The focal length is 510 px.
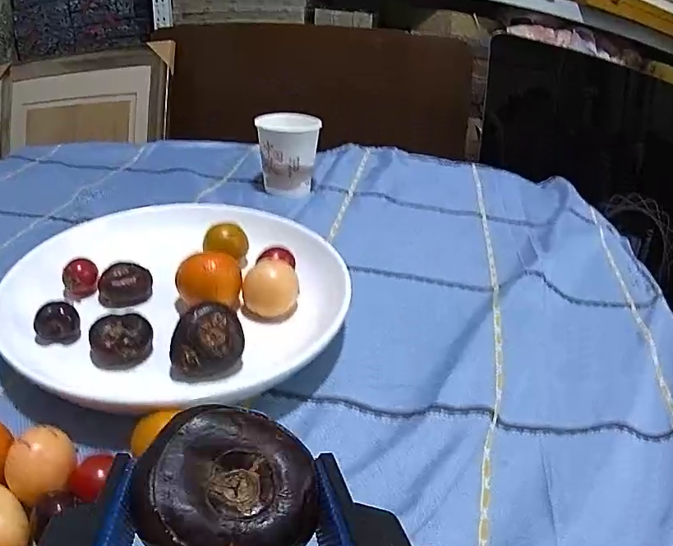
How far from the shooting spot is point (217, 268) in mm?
338

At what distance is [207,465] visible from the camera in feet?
0.333

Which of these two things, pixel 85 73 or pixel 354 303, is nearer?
pixel 354 303

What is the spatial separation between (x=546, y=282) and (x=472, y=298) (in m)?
0.074

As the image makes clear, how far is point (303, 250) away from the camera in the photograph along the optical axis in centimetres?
40.5

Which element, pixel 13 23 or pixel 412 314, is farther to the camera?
pixel 13 23

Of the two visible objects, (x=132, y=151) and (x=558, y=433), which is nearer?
(x=558, y=433)

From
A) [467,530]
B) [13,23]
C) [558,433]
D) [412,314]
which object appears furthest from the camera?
[13,23]

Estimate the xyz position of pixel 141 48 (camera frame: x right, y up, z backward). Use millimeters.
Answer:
(-521, 666, -1284)

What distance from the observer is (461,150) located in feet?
4.369

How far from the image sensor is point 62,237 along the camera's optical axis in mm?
382

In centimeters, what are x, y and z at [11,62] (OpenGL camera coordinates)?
(-104.7, 76.9, -136.2)

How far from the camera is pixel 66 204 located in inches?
20.73

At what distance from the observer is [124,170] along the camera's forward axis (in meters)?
0.629

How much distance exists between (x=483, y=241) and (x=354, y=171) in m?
0.206

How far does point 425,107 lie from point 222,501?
1.330m

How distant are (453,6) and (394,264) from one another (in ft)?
3.743

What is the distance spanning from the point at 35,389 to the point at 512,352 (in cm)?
32.4

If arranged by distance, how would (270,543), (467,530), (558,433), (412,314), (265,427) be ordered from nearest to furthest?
(270,543) < (265,427) < (467,530) < (558,433) < (412,314)

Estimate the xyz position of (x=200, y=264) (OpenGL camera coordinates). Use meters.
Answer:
(-0.093, 0.006, -0.338)

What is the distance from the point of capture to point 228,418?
112 mm

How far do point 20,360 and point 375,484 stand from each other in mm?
220

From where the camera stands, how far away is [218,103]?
135.2 cm
